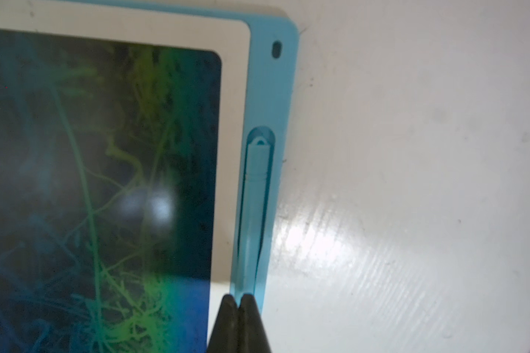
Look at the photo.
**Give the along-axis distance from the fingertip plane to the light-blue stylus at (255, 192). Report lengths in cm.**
approximately 2 centimetres

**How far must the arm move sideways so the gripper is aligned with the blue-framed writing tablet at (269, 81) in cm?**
1 centimetre to the right

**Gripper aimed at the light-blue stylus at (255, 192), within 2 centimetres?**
no

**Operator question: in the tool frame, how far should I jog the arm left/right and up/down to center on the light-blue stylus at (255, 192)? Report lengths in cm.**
1 centimetre right; 4 centimetres up

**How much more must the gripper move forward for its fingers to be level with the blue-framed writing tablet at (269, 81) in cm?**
approximately 2 centimetres

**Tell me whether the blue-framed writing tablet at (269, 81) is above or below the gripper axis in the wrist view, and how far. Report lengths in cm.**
7 centimetres up

